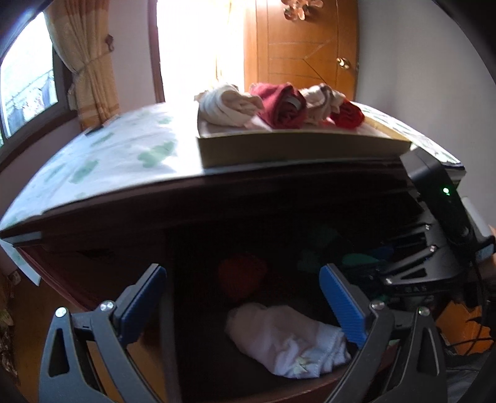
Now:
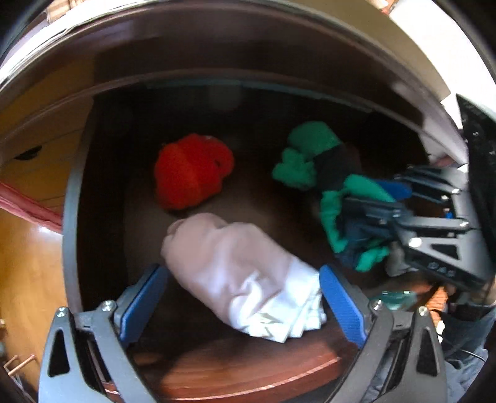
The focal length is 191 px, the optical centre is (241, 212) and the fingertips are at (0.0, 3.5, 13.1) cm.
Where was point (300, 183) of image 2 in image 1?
[314, 269]
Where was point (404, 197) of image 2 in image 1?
[389, 254]
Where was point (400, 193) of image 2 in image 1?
[385, 253]
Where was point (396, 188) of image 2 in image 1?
[382, 250]
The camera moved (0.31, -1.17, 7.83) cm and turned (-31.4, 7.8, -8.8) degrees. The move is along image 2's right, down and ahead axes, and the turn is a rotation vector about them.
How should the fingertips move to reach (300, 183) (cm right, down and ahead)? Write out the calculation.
In image 1: (314, 269)
Lens distortion: too large to triangulate
Estimated depth ≈ 18.3 cm
Right of the camera ≈ 5.9 cm
Down from the camera ≈ -2.9 cm
Offset = (right, down, depth) − fingertips = (5.9, -2.9, 18.3) − (0.0, 3.5, 13.1) = (5.9, -6.4, 5.2) cm
If I closed now, would that point be between the fingertips? no
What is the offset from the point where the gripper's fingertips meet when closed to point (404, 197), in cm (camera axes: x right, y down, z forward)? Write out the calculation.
In image 1: (389, 254)
Lens distortion: too large to triangulate
Estimated depth ≈ 11.2 cm
Right of the camera ≈ 13.2 cm
Down from the camera ≈ -1.2 cm
Offset = (right, down, depth) − fingertips = (13.2, -1.2, 11.2) − (0.0, 3.5, 13.1) = (13.2, -4.7, -1.9) cm
If I closed now, would that point be between the fingertips? no
